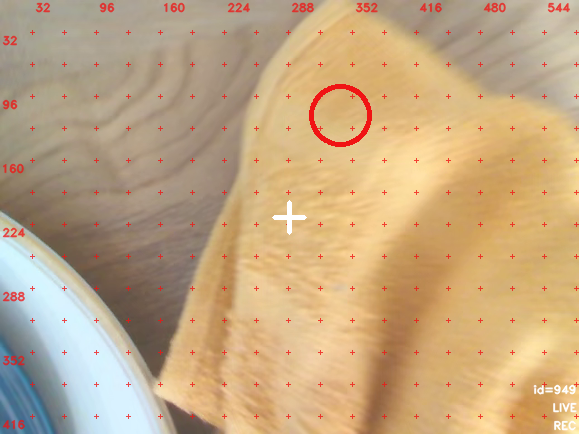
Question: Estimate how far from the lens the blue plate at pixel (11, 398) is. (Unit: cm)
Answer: About 17.0 cm

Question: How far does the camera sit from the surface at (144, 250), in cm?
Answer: About 18.9 cm

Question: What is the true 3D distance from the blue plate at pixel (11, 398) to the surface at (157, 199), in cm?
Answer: About 7.7 cm

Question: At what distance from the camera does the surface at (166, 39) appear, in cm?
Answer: About 18.3 cm

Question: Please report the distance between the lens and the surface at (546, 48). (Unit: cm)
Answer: About 18.8 cm

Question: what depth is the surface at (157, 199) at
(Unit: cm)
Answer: About 18.8 cm

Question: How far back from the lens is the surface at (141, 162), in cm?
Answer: About 18.7 cm

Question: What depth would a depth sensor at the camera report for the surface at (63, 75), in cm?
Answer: About 18.5 cm

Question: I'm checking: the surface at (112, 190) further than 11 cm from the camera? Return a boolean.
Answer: True

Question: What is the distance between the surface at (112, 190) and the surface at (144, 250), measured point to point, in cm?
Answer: About 2.3 cm

